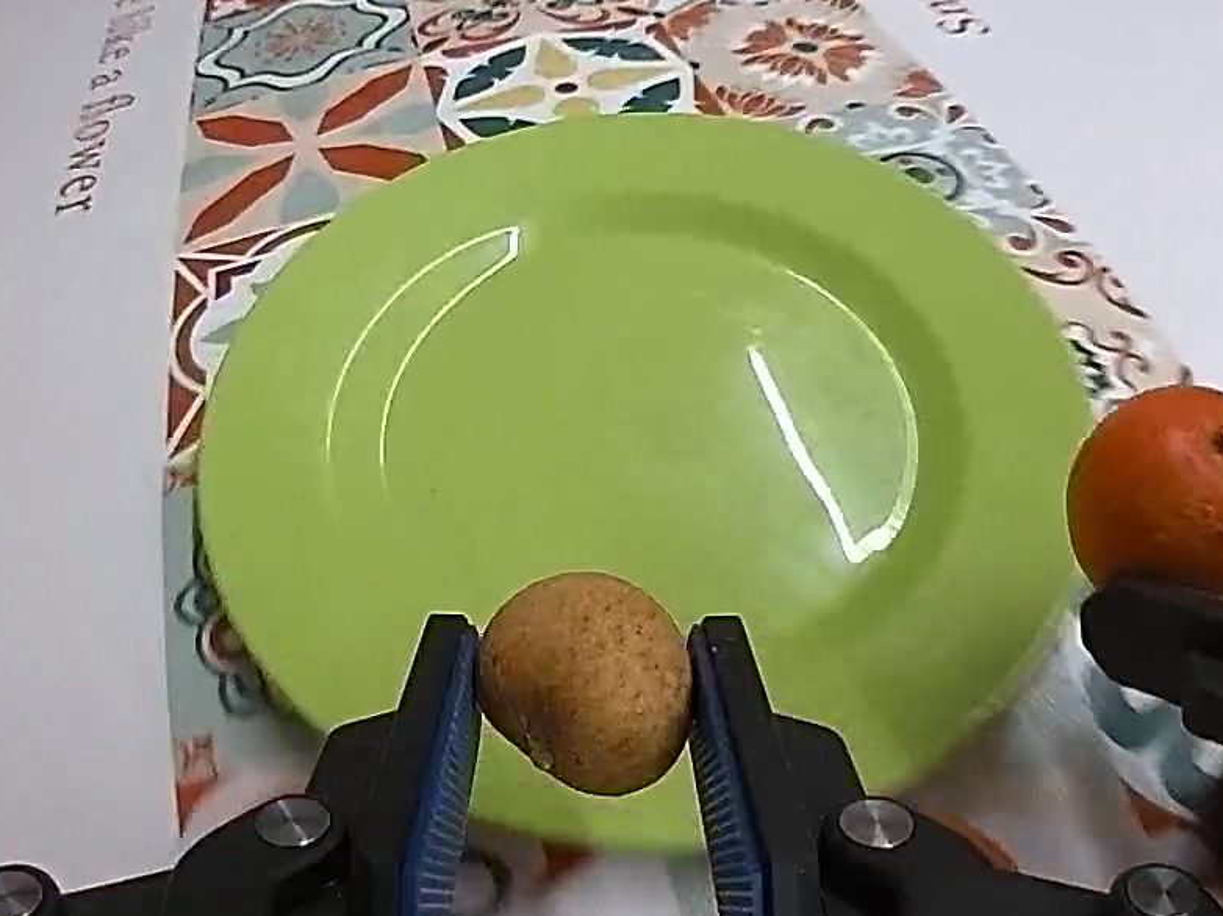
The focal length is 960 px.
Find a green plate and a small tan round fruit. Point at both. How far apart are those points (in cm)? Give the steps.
Green plate: pixel (718, 363), depth ~ 24.8 cm
Small tan round fruit: pixel (579, 660), depth ~ 10.6 cm
Gap across the image ~ 5.3 cm
Depth gap = 24.8 - 10.6 = 14.2 cm
Total distance = sqrt(gap across the image**2 + depth gap**2) = sqrt(5.3**2 + 14.2**2) = 15.2 cm
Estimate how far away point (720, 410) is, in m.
0.239
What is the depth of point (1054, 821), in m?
0.170
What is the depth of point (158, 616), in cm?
21.6
